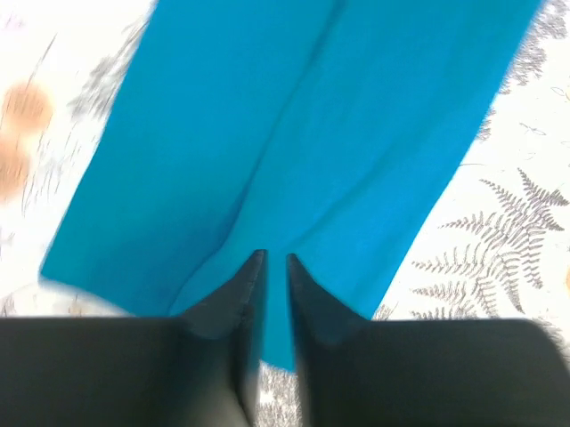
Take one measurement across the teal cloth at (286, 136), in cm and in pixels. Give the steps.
True span ≈ 20.6 cm
Edge pixels: (130, 68), (434, 201)
Apparent span = sqrt((434 - 130)^2 + (201 - 68)^2) = 332 px
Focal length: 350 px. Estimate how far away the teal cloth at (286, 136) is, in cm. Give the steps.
Depth = focal length * true span / apparent span = 350 * 20.6 / 332 = 21.7 cm
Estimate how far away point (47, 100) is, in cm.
20.0
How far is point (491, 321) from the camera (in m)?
0.033
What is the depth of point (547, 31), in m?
0.218
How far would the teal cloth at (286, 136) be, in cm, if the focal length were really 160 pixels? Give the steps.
Depth = focal length * true span / apparent span = 160 * 20.6 / 332 = 9.9 cm
